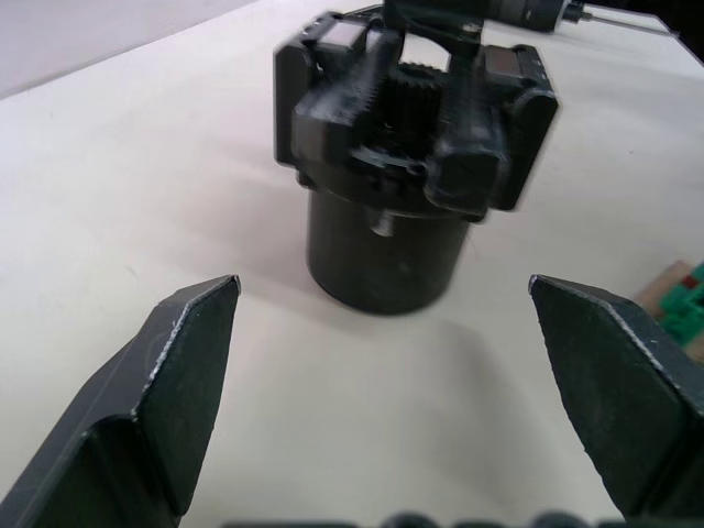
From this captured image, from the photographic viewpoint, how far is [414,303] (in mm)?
129

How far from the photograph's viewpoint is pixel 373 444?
9.9cm

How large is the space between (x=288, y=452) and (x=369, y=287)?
4.8cm

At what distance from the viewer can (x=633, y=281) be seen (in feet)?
0.491

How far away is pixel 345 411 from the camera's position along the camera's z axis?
0.105 metres

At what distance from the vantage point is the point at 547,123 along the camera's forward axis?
0.279ft

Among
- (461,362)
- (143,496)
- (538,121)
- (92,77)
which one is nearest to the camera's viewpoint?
(143,496)

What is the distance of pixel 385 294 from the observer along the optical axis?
0.124m

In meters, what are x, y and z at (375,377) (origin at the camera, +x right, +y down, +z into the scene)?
(0.006, 0.031, 0.113)

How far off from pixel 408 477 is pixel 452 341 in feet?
0.138

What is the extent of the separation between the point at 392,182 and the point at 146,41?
300mm

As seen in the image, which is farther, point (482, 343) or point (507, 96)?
point (482, 343)

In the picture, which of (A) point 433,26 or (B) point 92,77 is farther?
(B) point 92,77

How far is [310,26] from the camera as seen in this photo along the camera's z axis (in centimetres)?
9.8

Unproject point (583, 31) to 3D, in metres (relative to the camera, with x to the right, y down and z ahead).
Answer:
(0.228, -0.223, 0.425)

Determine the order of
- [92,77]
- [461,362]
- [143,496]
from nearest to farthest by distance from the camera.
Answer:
[143,496] → [461,362] → [92,77]

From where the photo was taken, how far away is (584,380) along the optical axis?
0.259ft

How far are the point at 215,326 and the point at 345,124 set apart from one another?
0.045 metres

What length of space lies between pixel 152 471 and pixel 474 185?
2.67 inches

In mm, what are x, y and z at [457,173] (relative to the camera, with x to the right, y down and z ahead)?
(19, -15, 76)

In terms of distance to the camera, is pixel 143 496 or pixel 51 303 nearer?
pixel 143 496

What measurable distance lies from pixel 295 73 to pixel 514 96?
0.046 m

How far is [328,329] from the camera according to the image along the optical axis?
0.408ft
